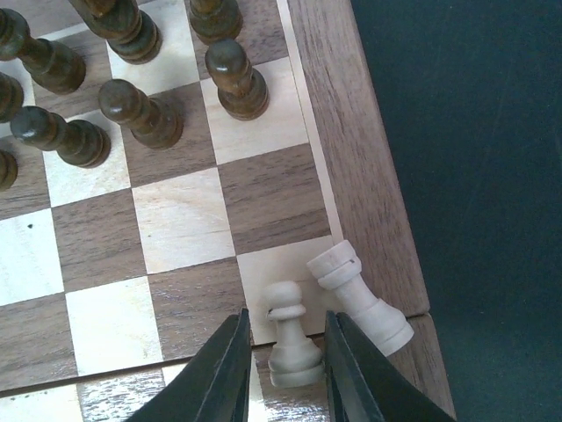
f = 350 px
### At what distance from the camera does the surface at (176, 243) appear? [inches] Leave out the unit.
4.4

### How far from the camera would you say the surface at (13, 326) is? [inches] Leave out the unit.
4.6

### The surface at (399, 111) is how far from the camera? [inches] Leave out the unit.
5.1

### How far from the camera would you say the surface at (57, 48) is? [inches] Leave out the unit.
4.3

